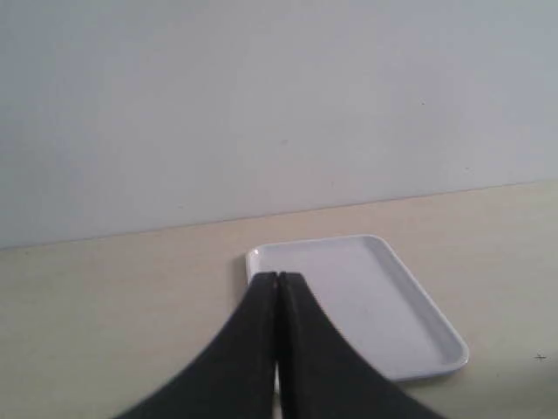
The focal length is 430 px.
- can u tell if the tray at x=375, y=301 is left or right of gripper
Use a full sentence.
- To bring the tool in line with the tray, nudge it right.
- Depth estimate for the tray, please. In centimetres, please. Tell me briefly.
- Measured from the camera, the tray is 49.2 centimeters away.
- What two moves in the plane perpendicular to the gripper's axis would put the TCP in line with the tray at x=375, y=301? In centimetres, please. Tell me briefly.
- Move the gripper 11.0 centimeters right and 22.0 centimeters down.
